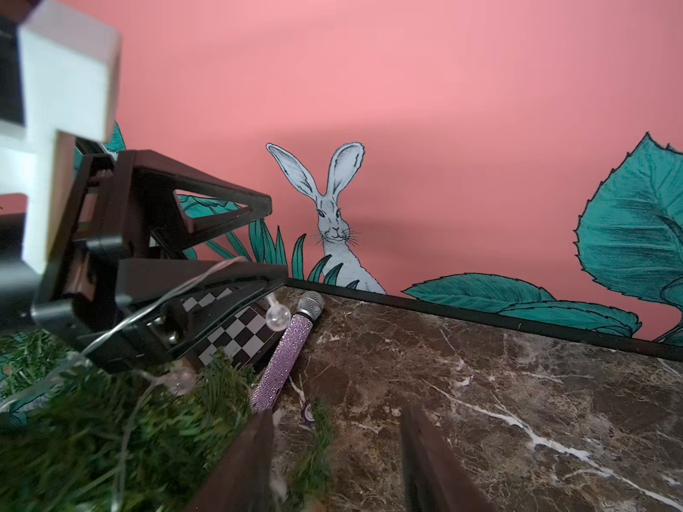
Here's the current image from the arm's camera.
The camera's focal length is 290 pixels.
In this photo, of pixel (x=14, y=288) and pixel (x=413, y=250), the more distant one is pixel (x=413, y=250).
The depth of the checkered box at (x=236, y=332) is 550 mm.
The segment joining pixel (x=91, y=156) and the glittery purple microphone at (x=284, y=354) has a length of 387 mm.
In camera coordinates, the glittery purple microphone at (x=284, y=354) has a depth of 484 mm.
